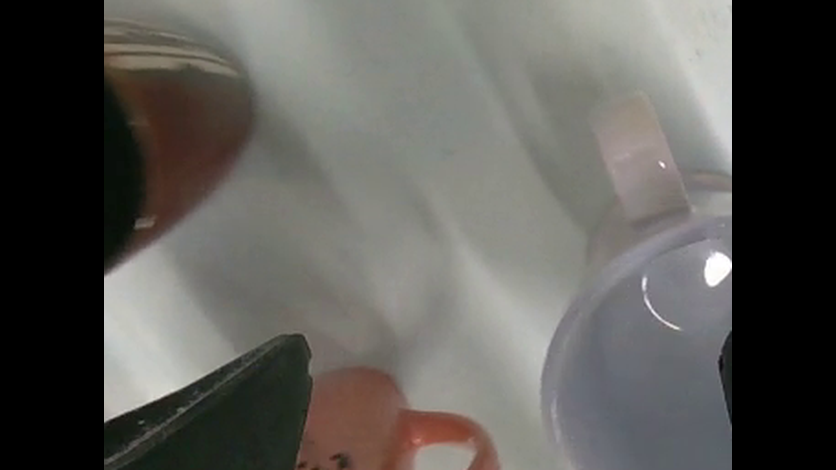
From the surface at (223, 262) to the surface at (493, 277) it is 0.099 m.
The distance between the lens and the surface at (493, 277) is 0.255 m.
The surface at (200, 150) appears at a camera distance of 0.202 m.
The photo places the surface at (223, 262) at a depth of 0.275 m.
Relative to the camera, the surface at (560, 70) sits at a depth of 0.228 m.
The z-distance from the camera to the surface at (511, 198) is 0.245 m.
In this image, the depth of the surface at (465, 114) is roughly 0.240 m.
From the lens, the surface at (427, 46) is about 0.236 m away.
